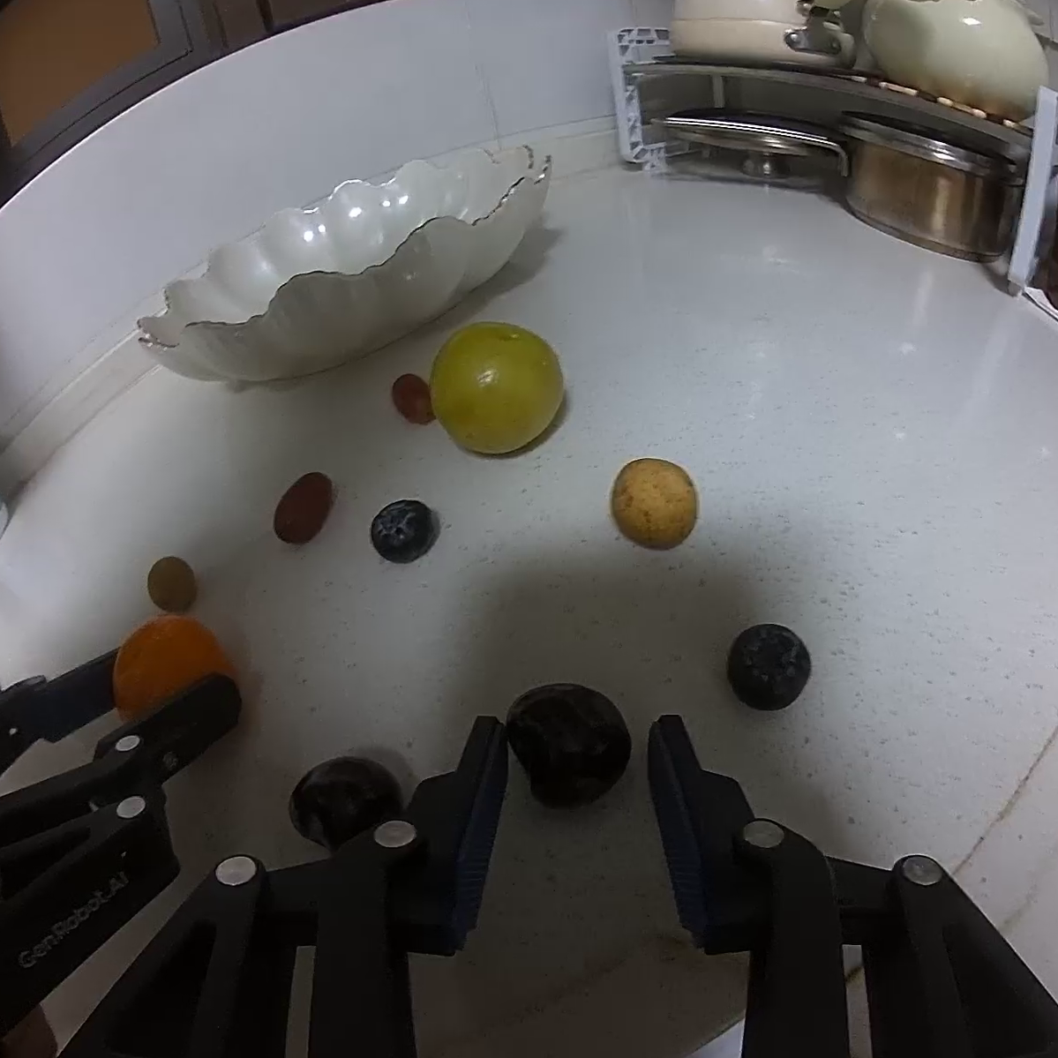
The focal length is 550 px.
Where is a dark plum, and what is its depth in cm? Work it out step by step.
Pixel: (567, 742)
Opposite edges: (545, 684), (598, 797)
Size in pixels = √((598 − 545)² + (797 − 684)²) = 125 px
Physical size ≈ 2.8 cm
Distance from the camera = focal length × physical size ÷ size in pixels = 550 × 2.8 ÷ 125 = 12.3 cm
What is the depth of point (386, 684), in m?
0.151
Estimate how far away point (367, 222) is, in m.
0.351
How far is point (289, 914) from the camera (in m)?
0.061
